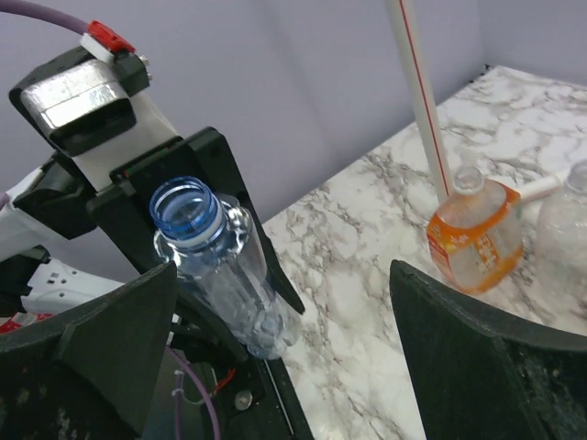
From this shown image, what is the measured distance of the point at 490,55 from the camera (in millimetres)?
806

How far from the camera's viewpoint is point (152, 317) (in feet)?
0.403

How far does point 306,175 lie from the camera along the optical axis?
0.814 m

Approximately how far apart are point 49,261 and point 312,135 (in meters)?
0.522

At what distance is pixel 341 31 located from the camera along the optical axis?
0.668m

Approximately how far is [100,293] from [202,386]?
203mm

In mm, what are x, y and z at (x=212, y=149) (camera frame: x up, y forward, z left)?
(43, 214, 50)

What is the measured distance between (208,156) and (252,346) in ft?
0.423

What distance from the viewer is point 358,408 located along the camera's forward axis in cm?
47.0

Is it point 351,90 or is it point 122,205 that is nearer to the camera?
point 122,205

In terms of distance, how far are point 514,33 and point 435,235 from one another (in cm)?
56.4

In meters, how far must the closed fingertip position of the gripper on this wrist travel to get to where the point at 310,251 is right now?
0.538

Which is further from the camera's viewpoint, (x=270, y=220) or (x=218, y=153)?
(x=270, y=220)

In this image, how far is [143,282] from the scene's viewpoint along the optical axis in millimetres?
118

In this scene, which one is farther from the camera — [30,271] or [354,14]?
[354,14]

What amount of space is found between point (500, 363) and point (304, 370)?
0.511m

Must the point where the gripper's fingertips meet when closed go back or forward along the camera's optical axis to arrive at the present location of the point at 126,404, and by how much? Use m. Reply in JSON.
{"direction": "back", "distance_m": 0.046}

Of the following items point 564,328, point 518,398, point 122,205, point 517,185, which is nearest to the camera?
point 518,398

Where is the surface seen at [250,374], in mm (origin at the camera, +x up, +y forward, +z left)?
(-239, 564, 72)

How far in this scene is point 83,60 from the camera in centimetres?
17.8

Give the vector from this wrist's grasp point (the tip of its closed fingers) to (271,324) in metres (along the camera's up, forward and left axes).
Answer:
(-0.045, 0.079, 0.010)

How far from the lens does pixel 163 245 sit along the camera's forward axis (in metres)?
0.179

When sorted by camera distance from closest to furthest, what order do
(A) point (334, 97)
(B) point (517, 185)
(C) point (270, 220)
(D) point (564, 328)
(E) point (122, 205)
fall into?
1. (E) point (122, 205)
2. (D) point (564, 328)
3. (B) point (517, 185)
4. (A) point (334, 97)
5. (C) point (270, 220)

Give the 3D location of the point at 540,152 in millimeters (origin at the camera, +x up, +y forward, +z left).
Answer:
(118, 597, -410)

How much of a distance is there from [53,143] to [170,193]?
68mm

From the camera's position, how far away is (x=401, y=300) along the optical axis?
5.10 inches

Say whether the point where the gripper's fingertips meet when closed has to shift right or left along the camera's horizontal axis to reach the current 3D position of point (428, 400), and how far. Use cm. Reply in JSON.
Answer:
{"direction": "right", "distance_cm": 4.5}
